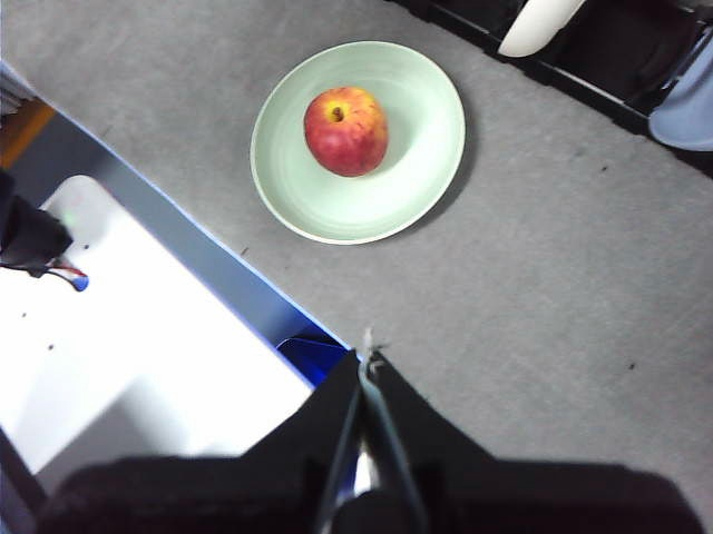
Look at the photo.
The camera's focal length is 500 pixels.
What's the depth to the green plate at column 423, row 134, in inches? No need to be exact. I'd say 18 inches.
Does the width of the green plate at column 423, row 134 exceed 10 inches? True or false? false
